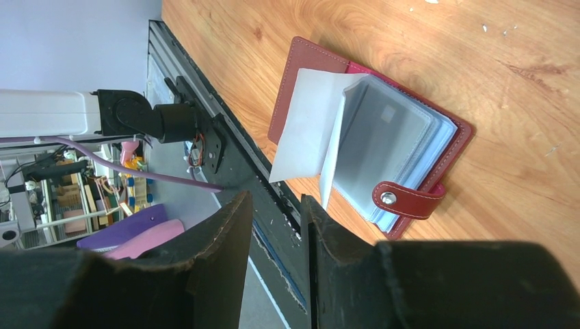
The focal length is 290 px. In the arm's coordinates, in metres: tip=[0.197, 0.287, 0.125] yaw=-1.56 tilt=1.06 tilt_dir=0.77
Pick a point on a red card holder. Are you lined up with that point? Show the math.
Red card holder: at (407, 202)
Where the gripper would land if lowered straight down: (389, 170)
Error right in the picture: about 0.025 m
Error up in the picture: about -0.014 m
Picture right, in the arm's axes = (cos(yaw), sin(yaw)) = (cos(-1.56), sin(-1.56)) = (0.011, -1.000)
Picture up, in the arm's axes = (-sin(yaw), cos(yaw)) = (1.000, 0.011)
Move = error right * picture right + error up * picture up = 0.025 * (0.011, -1.000) + (-0.014) * (1.000, 0.011) = (-0.014, -0.025) m
New position = tip + move = (0.197, 0.287) + (-0.014, -0.025) = (0.183, 0.262) m
Distance to move = sqrt((-0.014)^2 + (-0.025)^2) = 0.029 m
Lined up (within 0.02 m)? 0.029 >= 0.02, so no
